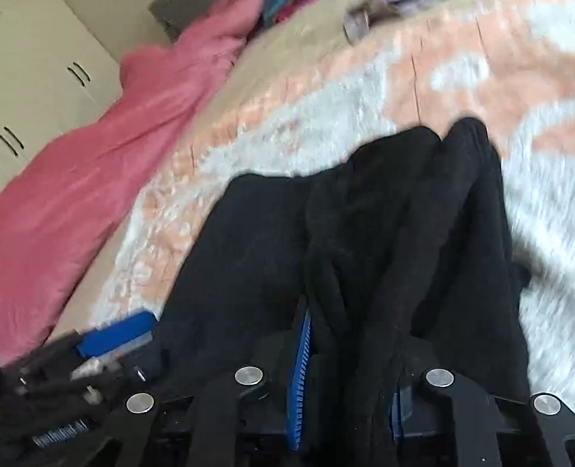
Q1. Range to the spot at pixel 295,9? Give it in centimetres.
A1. It's about 138.7 cm away.

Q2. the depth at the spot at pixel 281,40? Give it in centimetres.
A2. Depth: 103.7 cm.

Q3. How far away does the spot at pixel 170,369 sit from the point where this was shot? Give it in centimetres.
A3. The camera is 15.7 cm from the spot at pixel 170,369.

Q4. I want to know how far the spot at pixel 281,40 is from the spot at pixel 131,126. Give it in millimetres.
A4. Best guess: 544 mm.

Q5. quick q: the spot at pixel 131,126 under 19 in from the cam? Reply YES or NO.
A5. NO

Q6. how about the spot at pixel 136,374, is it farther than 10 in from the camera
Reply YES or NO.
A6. NO

